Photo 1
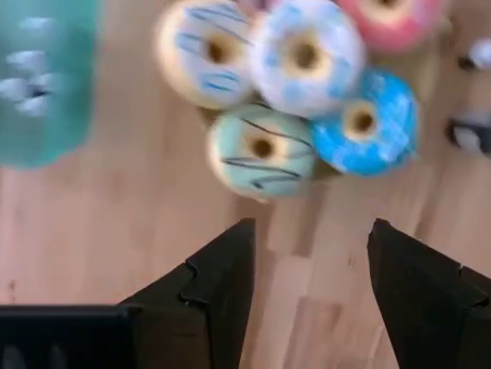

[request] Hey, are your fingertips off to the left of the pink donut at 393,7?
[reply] Yes.
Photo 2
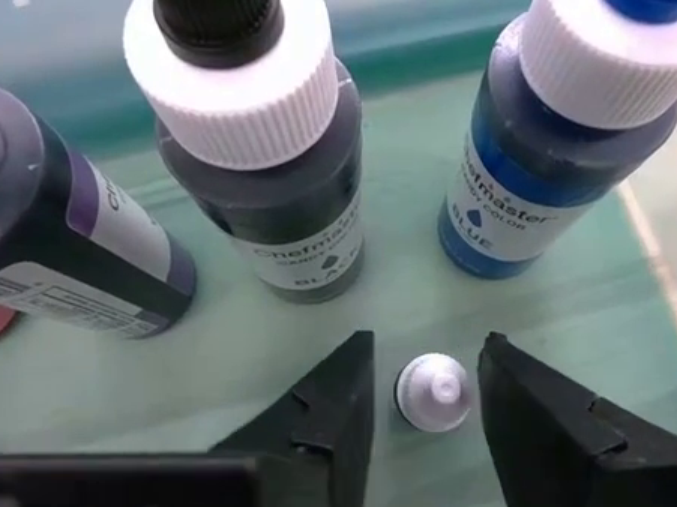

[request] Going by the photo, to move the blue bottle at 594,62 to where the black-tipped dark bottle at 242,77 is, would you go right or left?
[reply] Left.
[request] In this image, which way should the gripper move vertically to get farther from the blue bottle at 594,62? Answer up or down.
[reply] Down.
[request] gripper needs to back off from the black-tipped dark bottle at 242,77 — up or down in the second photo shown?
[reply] Down.
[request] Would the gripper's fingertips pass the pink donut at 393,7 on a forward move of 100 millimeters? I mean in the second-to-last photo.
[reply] No.
